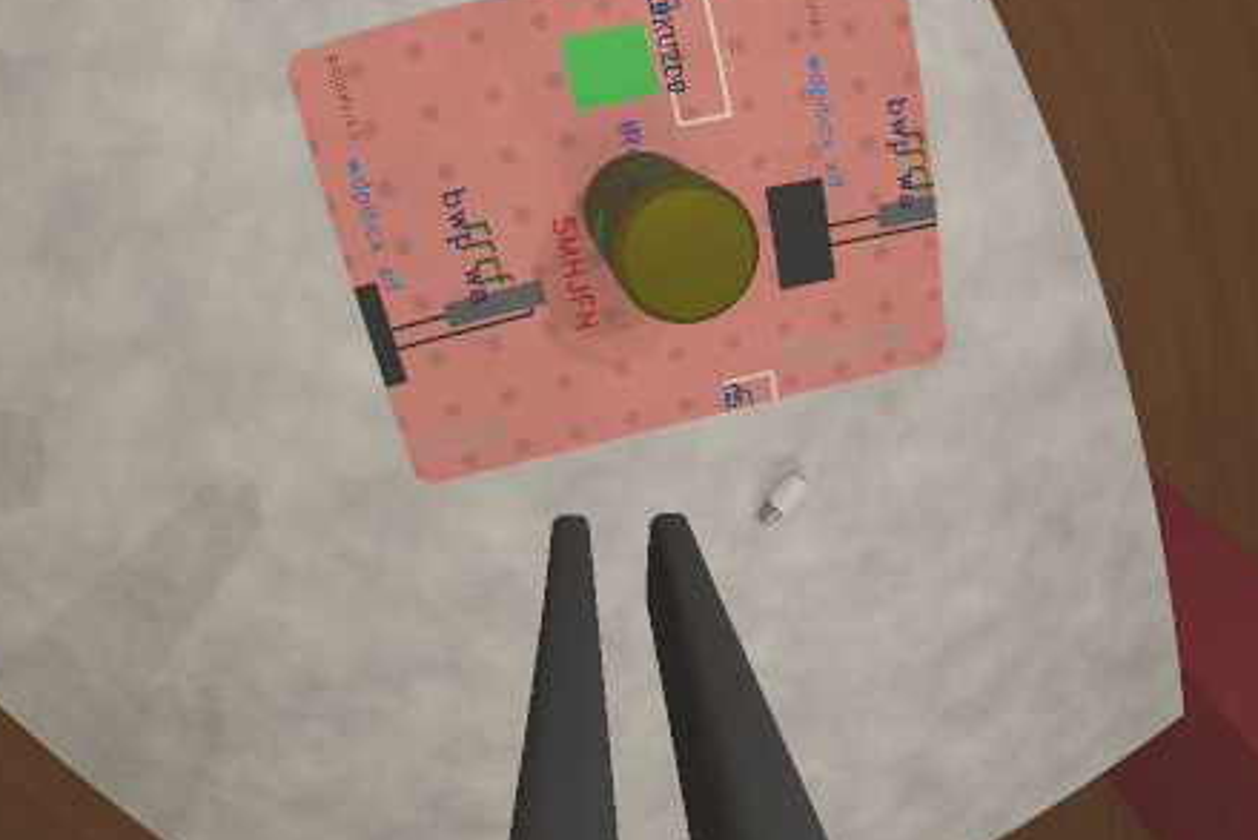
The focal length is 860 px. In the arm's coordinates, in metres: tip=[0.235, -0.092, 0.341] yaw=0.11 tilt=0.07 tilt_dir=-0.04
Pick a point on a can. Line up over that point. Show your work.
Can: pixel (671, 236)
Spot straight below the gripper: (515, 183)
Offset right in the picture ≈ 0.063 m
Offset up in the picture ≈ -0.007 m
Picture right, in the arm's axes = (cos(yaw), sin(yaw)) = (cos(0.11), sin(0.11)) = (0.994, 0.110)
Picture up, in the arm's axes = (-sin(yaw), cos(yaw)) = (-0.110, 0.994)
Move = offset right * picture right + offset up * picture up = 0.063 * (0.994, 0.110) + (-0.007) * (-0.110, 0.994) = (0.063, 0.000) m
Goal = tip + move = (0.235, -0.092) + (0.063, 0.000) = (0.298, -0.092) m
Distance to move = sqrt(0.063^2 + 0.000^2) = 0.063 m
Lined up before moving (within 0.02 m)? 0.063 >= 0.02, so no
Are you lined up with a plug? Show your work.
Plug: pixel (783, 497)
Spot straight below the gripper: (515, 183)
Offset right in the picture ≈ 0.168 m
Offset up in the picture ≈ -0.197 m
Picture right, in the arm's axes = (cos(yaw), sin(yaw)) = (cos(0.11), sin(0.11)) = (0.994, 0.110)
Picture up, in the arm's axes = (-sin(yaw), cos(yaw)) = (-0.110, 0.994)
Move = offset right * picture right + offset up * picture up = 0.168 * (0.994, 0.110) + (-0.197) * (-0.110, 0.994) = (0.189, -0.177) m
Goal = tip + move = (0.235, -0.092) + (0.189, -0.177) = (0.424, -0.269) m
Distance to move = sqrt(0.189^2 + (-0.177)^2) = 0.259 m
Lined up (within 0.02 m)? 0.259 >= 0.02, so no
